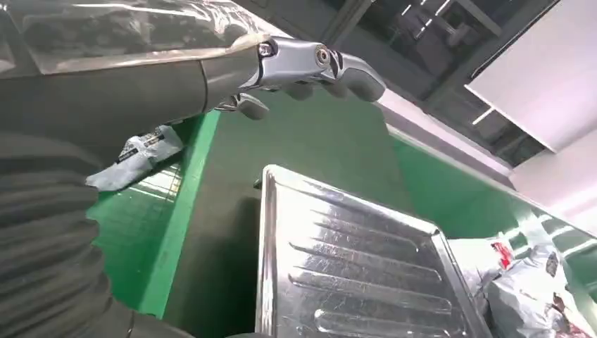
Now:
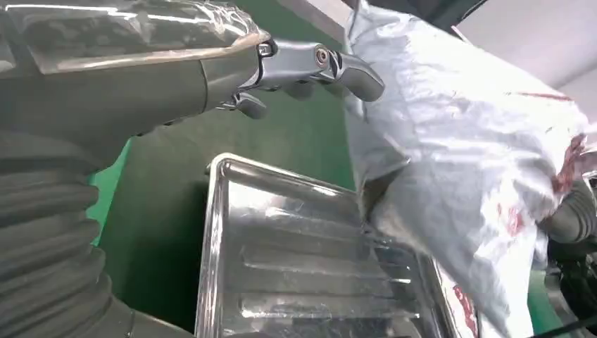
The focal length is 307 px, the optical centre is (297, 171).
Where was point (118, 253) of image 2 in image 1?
[189, 246]
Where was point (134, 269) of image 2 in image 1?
[201, 260]
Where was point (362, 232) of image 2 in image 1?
[391, 235]
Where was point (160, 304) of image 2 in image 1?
[222, 290]
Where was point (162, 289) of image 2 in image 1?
[223, 279]
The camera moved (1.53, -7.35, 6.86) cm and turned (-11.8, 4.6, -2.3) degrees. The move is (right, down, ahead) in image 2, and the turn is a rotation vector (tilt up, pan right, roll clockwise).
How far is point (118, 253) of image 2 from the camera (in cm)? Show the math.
Match in image 1: (189, 246)
Lens distortion: small
Corrected for the turn = (189, 246) rotated by (11.8, -4.6, 2.3) degrees = (162, 178)
Shift in y = 178 − 253 = -75 px
Pixels from centre = 178 − 171 = 7 px
Depth = (focal length × move down − pixels from centre × move ahead) / shift = (307 × (-7.35) − 7 × 6.86) / (-75) = (-2256.45 − 48.02) / (-75) = -2304.47 / (-75) = 30.7 cm
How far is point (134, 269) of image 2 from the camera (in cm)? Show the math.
Match in image 1: (201, 260)
Lens distortion: small
Corrected for the turn = (201, 260) rotated by (11.8, -4.6, 2.3) degrees = (175, 192)
Shift in y = 192 − 269 = -77 px
Pixels from centre = 192 − 171 = 21 px
Depth = (focal length × move down − pixels from centre × move ahead) / shift = (307 × (-7.35) − 21 × 6.86) / (-77) = (-2256.45 − 144.06) / (-77) = -2400.51 / (-77) = 31.2 cm
